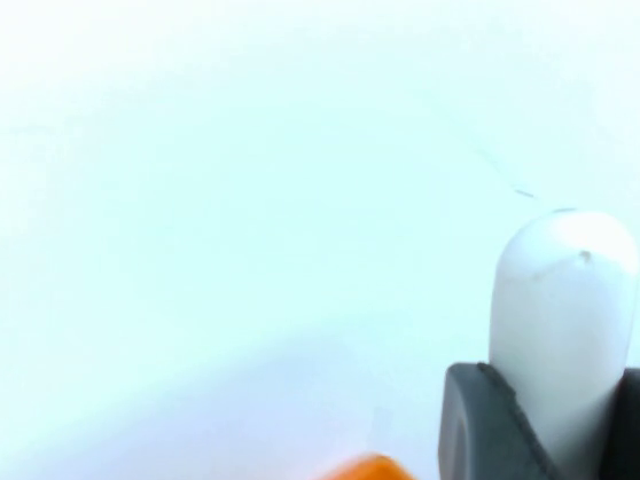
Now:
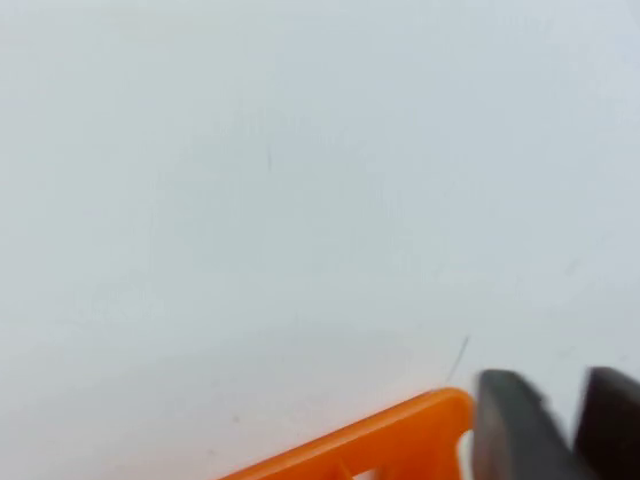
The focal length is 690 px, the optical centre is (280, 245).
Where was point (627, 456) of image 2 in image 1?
on the gripper
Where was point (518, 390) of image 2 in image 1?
on the gripper
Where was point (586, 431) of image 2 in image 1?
on the gripper
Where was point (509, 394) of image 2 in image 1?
on the gripper
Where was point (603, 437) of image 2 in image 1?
on the gripper
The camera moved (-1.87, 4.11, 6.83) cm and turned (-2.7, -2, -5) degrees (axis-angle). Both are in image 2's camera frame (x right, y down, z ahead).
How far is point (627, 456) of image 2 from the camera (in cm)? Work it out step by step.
Match in image 1: it moves with the camera, so can't triangulate
Depth ≈ 9.9 cm
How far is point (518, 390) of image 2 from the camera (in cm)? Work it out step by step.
Match in image 1: it moves with the camera, so can't triangulate
Depth ≈ 10.5 cm
